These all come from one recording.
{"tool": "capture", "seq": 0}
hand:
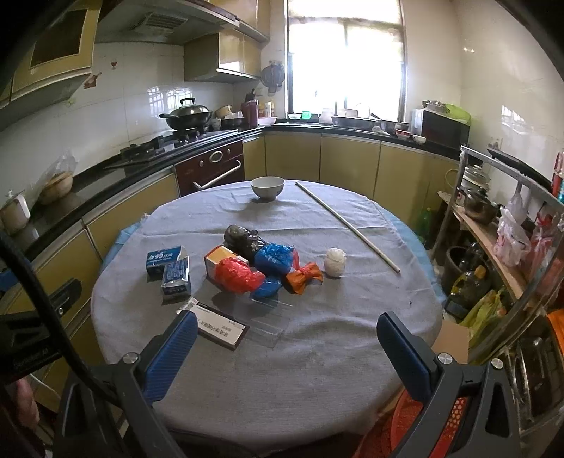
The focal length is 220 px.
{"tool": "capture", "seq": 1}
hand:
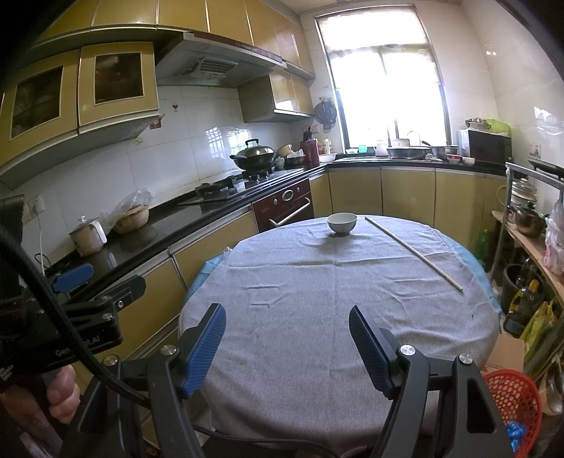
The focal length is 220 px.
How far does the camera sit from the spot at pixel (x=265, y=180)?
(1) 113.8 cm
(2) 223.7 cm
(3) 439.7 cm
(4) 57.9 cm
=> 1
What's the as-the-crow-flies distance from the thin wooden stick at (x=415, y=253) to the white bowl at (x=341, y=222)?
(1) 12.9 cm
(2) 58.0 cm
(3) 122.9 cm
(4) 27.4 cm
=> 4
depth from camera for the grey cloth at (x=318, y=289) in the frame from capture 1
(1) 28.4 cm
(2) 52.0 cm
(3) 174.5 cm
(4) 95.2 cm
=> 2
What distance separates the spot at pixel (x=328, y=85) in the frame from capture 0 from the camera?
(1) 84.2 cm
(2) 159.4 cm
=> 2
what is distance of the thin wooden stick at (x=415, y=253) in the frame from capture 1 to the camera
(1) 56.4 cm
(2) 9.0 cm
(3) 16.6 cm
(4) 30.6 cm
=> 1
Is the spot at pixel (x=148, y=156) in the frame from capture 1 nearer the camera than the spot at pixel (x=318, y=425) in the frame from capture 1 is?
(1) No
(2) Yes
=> 1
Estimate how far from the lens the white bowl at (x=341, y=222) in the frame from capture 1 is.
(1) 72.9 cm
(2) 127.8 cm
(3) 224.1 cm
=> 1
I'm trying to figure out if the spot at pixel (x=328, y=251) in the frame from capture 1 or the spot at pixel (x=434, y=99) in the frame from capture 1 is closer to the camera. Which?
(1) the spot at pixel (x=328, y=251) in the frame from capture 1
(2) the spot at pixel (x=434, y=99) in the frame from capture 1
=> 1
